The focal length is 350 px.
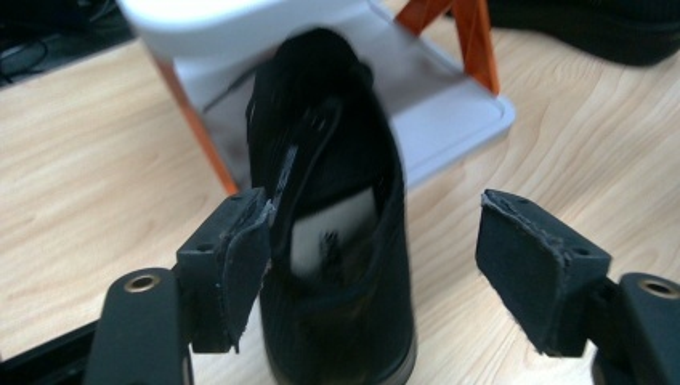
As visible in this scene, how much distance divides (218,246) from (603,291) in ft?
0.25

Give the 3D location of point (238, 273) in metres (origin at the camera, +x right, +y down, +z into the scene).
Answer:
(-0.022, 0.017, 0.075)

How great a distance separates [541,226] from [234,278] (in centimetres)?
6.7

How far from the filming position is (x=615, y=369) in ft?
0.20

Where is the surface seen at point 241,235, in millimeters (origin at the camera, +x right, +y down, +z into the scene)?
(-21, 9, 75)

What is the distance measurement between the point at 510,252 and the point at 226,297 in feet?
0.21

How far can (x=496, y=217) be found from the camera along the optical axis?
89 millimetres

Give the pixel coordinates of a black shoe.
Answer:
(337, 161)

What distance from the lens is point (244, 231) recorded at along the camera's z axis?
7.7cm

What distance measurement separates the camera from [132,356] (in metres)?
0.05

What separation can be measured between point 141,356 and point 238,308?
28 mm

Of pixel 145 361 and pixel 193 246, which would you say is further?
pixel 193 246

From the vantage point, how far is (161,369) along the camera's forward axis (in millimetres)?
46

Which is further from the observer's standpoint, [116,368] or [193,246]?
[193,246]

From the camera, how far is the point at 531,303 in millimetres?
77

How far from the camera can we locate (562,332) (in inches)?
2.76

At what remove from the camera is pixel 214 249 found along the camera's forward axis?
67mm
